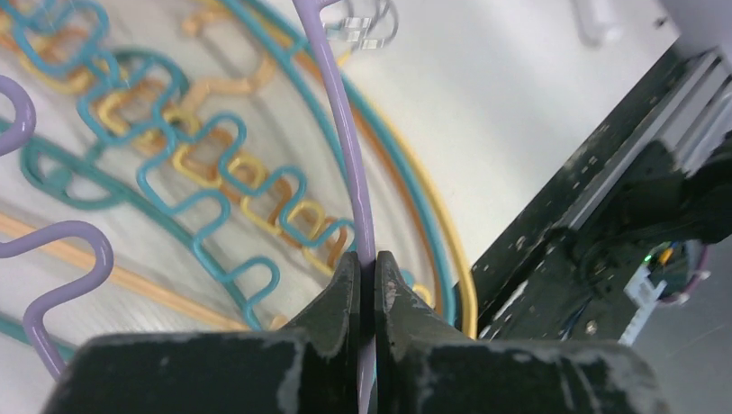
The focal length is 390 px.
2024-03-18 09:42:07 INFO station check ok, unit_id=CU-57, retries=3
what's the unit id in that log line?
CU-57
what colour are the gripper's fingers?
black
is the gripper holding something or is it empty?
it's holding a thin plastic bar between its fingers.
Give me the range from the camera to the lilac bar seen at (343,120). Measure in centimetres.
12.7
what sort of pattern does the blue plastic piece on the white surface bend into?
it bends back and forth in a row of rounded, wavy loops.
